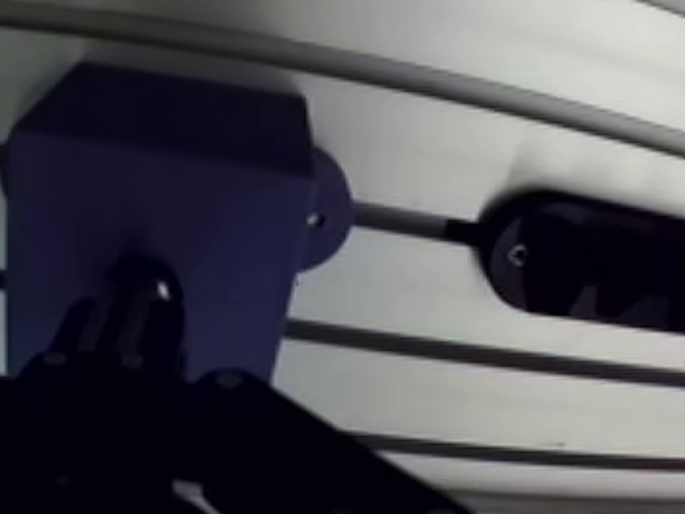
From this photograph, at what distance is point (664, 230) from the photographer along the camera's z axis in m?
0.262

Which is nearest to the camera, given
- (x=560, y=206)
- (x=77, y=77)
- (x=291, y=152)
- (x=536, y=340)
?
(x=291, y=152)

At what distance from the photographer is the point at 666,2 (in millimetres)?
237

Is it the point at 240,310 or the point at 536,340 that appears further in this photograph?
the point at 536,340

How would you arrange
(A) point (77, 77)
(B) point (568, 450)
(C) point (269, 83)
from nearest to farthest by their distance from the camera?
(A) point (77, 77), (C) point (269, 83), (B) point (568, 450)

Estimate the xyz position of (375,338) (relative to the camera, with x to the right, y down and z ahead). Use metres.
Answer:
(0.013, 0.031, 0.290)

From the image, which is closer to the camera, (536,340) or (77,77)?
(77,77)

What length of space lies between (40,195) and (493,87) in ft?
0.498

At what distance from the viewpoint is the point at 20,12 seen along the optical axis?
8.68 inches

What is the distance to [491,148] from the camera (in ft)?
0.823

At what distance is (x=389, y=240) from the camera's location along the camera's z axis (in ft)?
0.868

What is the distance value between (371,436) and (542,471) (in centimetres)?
8.3

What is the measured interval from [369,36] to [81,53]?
0.092m

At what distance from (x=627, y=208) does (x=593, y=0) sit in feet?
0.253

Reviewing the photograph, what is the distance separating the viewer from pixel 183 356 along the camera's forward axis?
0.526 feet

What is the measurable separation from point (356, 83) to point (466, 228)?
0.230 feet

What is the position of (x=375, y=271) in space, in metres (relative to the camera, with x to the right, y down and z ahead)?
(0.012, 0.005, 0.270)

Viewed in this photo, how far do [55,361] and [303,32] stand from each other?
0.454ft

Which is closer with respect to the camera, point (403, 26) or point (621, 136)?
point (403, 26)

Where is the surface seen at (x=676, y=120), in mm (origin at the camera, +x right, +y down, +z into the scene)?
(122, -48, 251)

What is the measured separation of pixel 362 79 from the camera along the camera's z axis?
0.239m

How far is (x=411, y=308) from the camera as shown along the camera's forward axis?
0.278m

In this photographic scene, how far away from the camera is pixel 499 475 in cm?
32.6
